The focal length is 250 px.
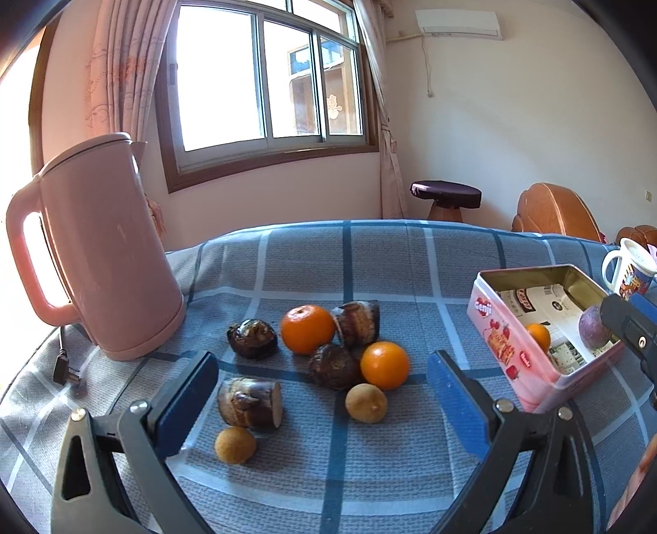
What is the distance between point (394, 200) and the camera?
224.6 centimetres

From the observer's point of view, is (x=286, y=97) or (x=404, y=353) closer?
(x=404, y=353)

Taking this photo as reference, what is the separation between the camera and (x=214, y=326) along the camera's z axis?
0.803 feet

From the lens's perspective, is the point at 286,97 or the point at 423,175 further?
the point at 423,175

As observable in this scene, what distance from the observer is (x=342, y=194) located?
1779mm

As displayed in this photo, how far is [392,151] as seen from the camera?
202.9 cm

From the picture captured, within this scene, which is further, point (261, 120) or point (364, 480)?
point (261, 120)

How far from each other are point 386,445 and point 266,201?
4.213 ft

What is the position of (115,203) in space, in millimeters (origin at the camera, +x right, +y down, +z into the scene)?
(-198, -75, 172)

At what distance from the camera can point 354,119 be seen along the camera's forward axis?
1.842 metres

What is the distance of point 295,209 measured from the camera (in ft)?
4.724

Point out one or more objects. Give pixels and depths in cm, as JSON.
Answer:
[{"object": "checked cloth", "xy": [369, 263], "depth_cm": 29.2}]

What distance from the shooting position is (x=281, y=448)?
140 millimetres

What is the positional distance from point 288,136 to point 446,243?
135.3 cm

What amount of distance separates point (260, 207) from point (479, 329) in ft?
3.964

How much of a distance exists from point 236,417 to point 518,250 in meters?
0.375

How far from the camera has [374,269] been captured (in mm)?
288

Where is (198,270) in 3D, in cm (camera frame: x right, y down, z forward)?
(-17.2, -1.6, 32.3)
